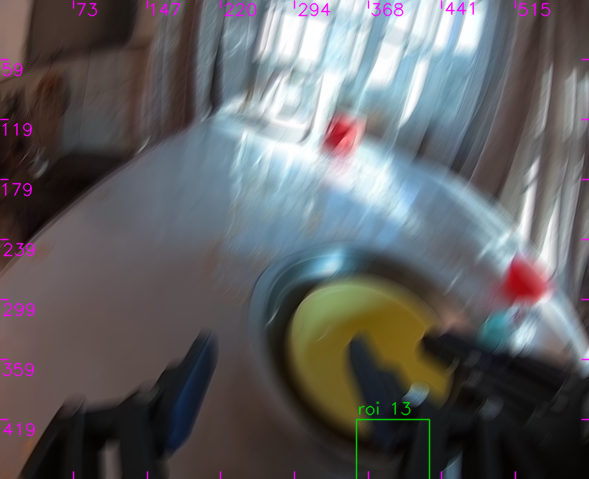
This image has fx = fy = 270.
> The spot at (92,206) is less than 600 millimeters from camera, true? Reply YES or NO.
YES
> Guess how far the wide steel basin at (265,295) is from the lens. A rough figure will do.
Roughly 154 millimeters
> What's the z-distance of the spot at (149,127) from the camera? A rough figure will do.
Roughly 1062 millimeters
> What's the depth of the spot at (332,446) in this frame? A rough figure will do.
Roughly 91 millimeters
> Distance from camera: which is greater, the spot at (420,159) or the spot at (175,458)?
The spot at (420,159)
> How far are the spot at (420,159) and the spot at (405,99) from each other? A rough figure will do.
Roughly 284 millimeters
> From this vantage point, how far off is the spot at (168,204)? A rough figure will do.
Roughly 296 millimeters
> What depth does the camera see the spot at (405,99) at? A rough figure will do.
Roughly 936 millimeters
